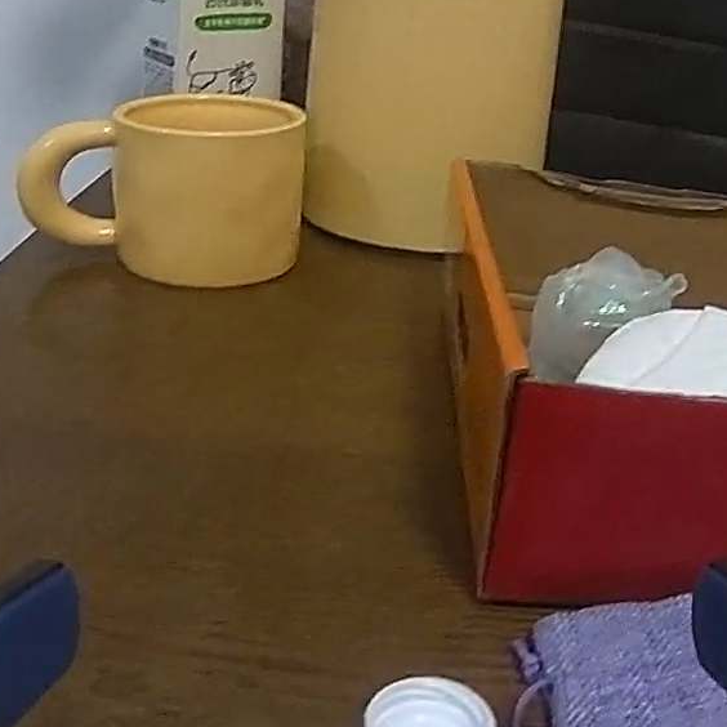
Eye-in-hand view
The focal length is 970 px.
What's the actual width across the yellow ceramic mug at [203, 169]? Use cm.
14.1
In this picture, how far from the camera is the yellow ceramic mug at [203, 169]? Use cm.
43.1
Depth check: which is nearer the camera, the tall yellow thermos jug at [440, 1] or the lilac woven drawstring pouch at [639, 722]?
lilac woven drawstring pouch
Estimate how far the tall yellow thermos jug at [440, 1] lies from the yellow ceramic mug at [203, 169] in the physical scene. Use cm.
14.9
